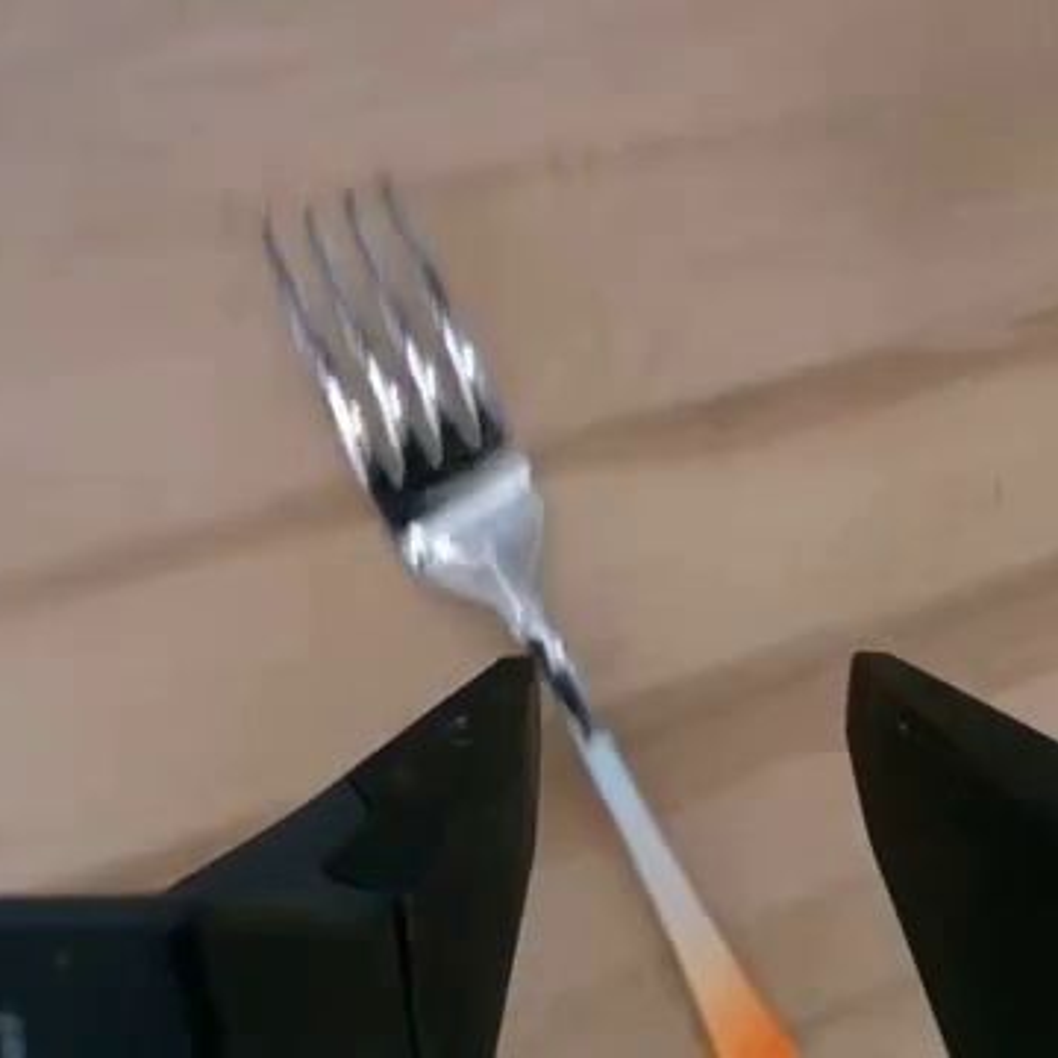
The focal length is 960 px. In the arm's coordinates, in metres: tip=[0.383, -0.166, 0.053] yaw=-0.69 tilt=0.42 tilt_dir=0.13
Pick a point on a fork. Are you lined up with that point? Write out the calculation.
Fork: at (445, 471)
Spot straight below the gripper: (563, 634)
Offset right in the picture ≈ -0.019 m
Offset up in the picture ≈ 0.028 m
Picture right, in the arm's axes = (cos(yaw), sin(yaw)) = (cos(-0.69), sin(-0.69)) = (0.771, -0.637)
Picture up, in the arm's axes = (-sin(yaw), cos(yaw)) = (0.637, 0.771)
Move = offset right × picture right + offset up × picture up = -0.019 × (0.771, -0.637) + 0.028 × (0.637, 0.771) = (0.003, 0.034) m
New position = tip + move = (0.383, -0.166) + (0.003, 0.034) = (0.386, -0.132) m
Distance to move = √(0.003² + 0.034²) = 0.034 m
Lined up (within 0.02 m)? 0.034 ≥ 0.02, so no
